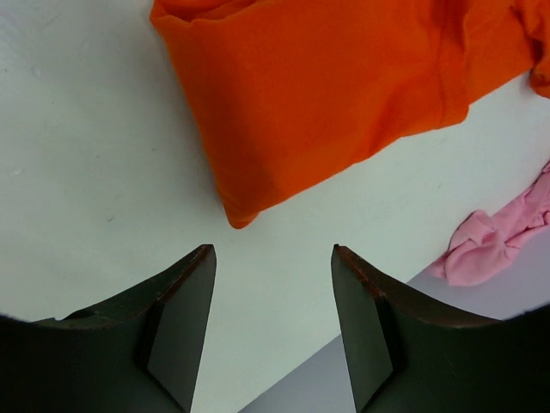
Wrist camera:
Is point <55, 310> more than 10 centimetres from where the picture was taken? (Y/N)
Y

Estimate depth: point <156, 20>. (in centimeters) A rough figure will do.
14 centimetres

please estimate depth for point <113, 83>
(in centimeters) A rough figure will do.
15 centimetres

